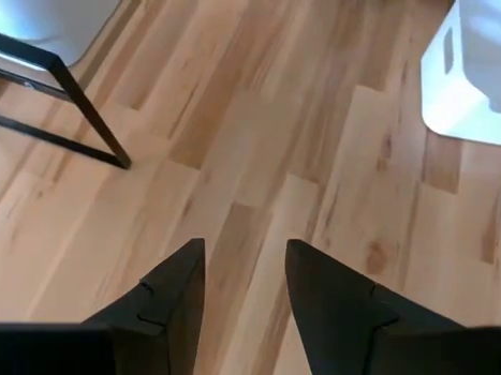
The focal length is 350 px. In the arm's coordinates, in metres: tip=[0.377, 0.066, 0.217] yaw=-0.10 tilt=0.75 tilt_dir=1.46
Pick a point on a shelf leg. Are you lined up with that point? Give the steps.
Shelf leg: pixel (89, 116)
Where the gripper would land if lowered straight down: (229, 313)
Gap right in the image ≈ -0.109 m
Gap up in the image ≈ 0.134 m
Image right, in the arm's axes = (cos(yaw), sin(yaw)) = (cos(-0.10), sin(-0.10)) = (0.995, -0.100)
Image up, in the arm's axes = (-sin(yaw), cos(yaw)) = (0.100, 0.995)
Move = gap right × image right + gap up × image up = -0.109 × (0.995, -0.100) + 0.134 × (0.100, 0.995) = (-0.095, 0.144) m
Goal = tip + move = (0.377, 0.066) + (-0.095, 0.144) = (0.282, 0.210) m
Distance to move = √((-0.095)² + 0.144²) = 0.173 m
Lined up (within 0.02 m)? 0.173 ≥ 0.02, so no
